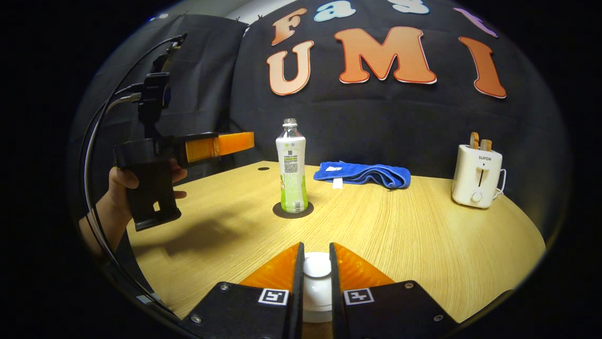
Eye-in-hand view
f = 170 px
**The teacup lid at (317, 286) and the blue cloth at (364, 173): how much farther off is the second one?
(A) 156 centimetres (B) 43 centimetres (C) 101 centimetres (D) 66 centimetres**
B

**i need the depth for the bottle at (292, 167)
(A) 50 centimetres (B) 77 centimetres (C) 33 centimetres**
C

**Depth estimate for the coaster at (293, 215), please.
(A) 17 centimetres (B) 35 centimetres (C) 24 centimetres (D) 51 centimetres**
B

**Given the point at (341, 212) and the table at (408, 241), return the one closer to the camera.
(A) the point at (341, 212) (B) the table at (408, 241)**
B

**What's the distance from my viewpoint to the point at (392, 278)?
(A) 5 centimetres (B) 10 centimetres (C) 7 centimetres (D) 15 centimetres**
D

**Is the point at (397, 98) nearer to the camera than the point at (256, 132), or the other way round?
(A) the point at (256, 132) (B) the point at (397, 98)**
B

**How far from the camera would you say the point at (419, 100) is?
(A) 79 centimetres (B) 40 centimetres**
B

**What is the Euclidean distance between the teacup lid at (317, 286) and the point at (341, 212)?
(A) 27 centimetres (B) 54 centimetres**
A

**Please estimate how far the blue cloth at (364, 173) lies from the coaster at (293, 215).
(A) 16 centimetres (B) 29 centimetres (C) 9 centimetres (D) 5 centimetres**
B

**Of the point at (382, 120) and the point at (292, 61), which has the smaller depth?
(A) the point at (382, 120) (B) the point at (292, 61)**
A

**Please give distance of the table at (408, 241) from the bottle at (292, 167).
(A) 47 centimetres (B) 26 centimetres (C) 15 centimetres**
B

